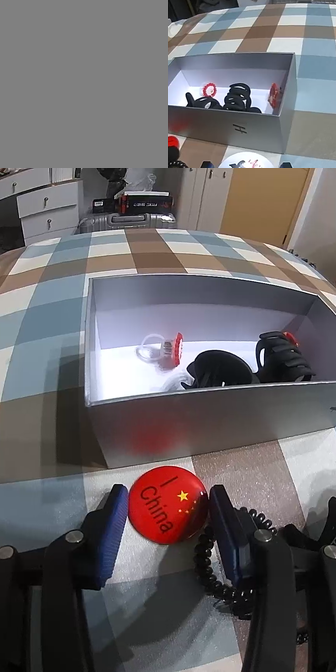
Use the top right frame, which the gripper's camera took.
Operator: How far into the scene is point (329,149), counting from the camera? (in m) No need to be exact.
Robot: approximately 0.18 metres
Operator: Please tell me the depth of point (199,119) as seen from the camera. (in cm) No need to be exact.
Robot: approximately 19 centimetres
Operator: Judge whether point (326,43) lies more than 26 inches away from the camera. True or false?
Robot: false
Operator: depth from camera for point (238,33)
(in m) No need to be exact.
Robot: approximately 0.43 metres
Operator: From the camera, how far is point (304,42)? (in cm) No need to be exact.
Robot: approximately 35 centimetres
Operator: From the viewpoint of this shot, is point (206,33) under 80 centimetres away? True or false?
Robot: true
